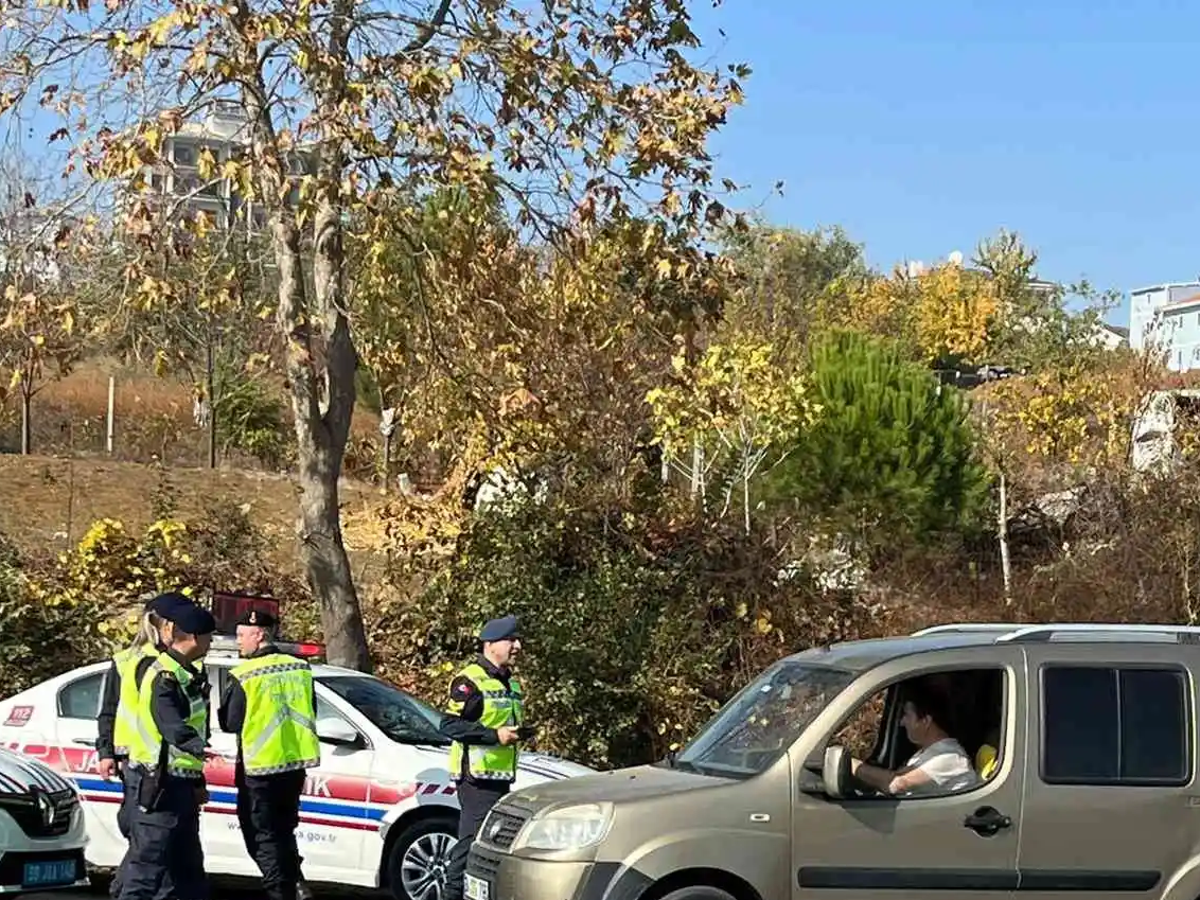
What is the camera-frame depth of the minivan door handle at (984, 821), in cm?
957.8
